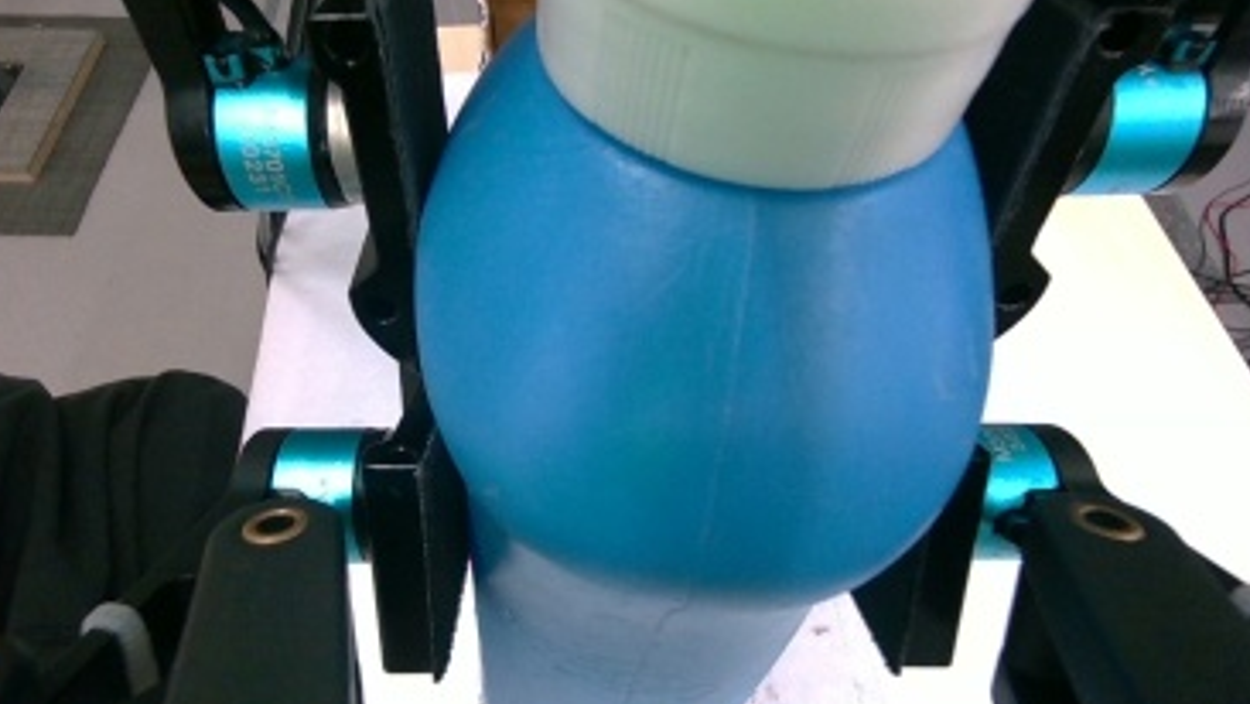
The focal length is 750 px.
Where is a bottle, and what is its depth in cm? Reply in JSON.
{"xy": [705, 247], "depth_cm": 4.9}
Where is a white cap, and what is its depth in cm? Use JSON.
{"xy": [776, 59], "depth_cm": 4.0}
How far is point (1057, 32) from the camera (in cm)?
7.0
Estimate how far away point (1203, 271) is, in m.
1.322
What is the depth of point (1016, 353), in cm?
43.8
